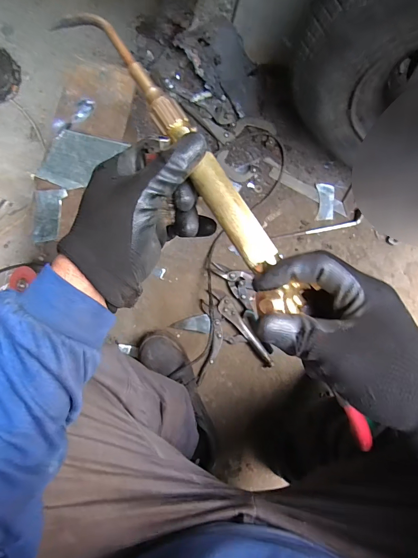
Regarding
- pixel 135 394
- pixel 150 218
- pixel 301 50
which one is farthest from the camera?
pixel 301 50

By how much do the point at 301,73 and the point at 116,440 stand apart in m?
0.55

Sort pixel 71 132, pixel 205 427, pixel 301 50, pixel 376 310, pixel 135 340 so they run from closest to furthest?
pixel 376 310 → pixel 301 50 → pixel 71 132 → pixel 205 427 → pixel 135 340

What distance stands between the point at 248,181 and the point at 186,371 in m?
0.46

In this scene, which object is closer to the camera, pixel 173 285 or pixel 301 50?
pixel 301 50

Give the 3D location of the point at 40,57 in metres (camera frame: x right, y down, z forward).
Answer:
(-0.449, -0.590, 0.907)

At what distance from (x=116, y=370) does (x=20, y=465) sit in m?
0.16

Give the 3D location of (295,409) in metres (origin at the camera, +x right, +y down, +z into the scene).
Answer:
(0.161, 0.243, 0.635)

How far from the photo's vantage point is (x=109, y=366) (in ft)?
1.31

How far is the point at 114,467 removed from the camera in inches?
13.97

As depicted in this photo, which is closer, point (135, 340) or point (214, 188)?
point (214, 188)

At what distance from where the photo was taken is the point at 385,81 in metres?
0.51

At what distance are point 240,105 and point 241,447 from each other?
0.80m

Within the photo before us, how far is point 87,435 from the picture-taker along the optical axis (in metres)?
0.35

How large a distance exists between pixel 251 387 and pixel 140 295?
1.075 ft

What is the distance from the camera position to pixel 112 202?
0.26 m

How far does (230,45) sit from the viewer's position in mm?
800

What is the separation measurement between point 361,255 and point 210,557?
0.69 metres

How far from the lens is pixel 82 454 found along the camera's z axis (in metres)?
0.34

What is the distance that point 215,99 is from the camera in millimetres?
841

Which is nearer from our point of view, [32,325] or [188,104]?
[32,325]

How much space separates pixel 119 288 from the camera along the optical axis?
27.8 centimetres

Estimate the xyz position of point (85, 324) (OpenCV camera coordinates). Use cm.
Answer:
(-9.7, 3.6, 26.7)
